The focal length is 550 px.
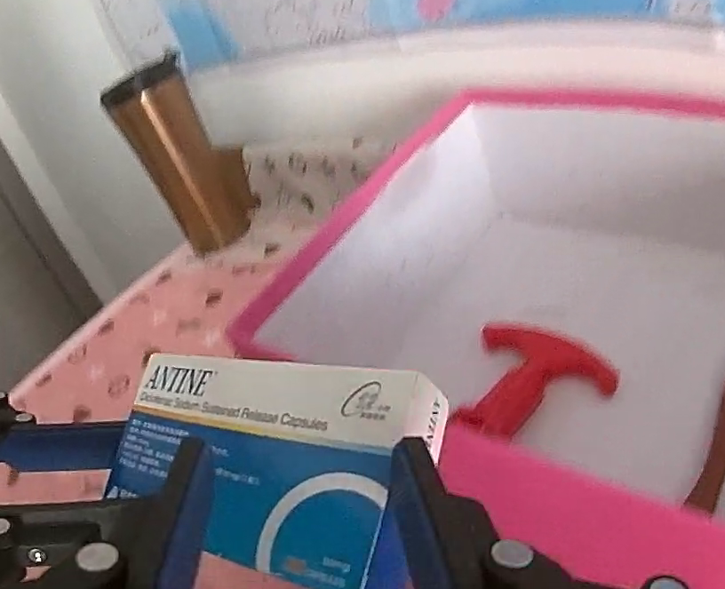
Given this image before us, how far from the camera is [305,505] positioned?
12.8 centimetres

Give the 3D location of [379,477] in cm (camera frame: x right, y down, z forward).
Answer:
(0.5, 4.3, 12.5)

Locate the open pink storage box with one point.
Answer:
(632,558)

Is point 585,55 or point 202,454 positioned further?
point 585,55

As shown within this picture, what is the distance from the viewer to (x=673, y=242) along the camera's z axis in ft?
1.068

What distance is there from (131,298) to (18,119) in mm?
1028

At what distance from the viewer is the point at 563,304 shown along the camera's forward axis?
325mm

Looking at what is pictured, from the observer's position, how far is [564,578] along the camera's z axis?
0.230 feet

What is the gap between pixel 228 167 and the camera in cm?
57.2

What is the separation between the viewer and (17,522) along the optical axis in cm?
11.7

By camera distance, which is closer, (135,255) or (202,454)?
(202,454)

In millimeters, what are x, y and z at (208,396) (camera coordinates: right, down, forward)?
(-47, 31, 161)

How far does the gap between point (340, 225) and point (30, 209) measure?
1301 mm

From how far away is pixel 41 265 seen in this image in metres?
1.303

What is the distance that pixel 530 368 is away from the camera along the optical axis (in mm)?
278

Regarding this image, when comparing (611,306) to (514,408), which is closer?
(514,408)

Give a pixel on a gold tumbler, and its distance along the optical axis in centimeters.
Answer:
[179,158], 48.4 centimeters

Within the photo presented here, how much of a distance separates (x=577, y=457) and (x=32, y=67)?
118.1cm

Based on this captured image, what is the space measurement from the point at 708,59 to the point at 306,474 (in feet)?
1.061
